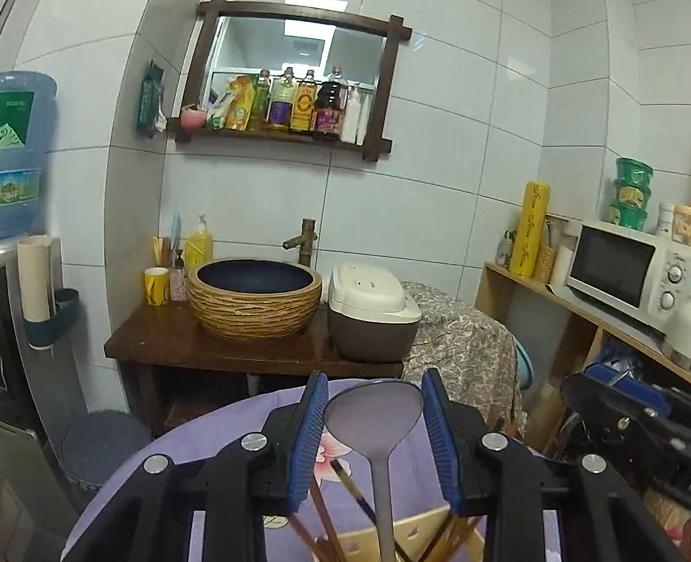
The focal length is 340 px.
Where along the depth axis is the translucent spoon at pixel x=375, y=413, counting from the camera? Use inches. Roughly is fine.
~5 in
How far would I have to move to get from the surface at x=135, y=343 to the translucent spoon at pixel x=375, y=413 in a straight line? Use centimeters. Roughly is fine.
~84 cm
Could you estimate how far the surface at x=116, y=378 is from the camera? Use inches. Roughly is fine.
~31 in
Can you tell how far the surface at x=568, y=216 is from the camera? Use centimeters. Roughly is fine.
~108 cm
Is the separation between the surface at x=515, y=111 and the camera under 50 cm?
no
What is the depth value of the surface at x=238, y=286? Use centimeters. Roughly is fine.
~102 cm
